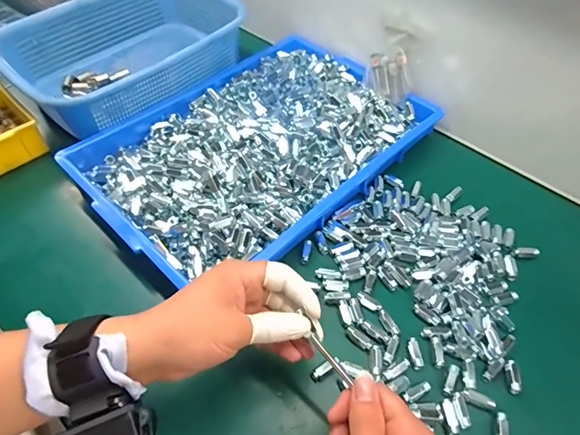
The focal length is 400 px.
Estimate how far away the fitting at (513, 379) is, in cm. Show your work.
Edge pixels: (509, 359), (517, 394)
Real size ~ 3.2 cm
Apparent size = sqrt((517 - 509)**2 + (394 - 359)**2) = 36 px
Distance = focal length * real size / apparent size = 400 * 3.2 / 36 = 35.6 cm
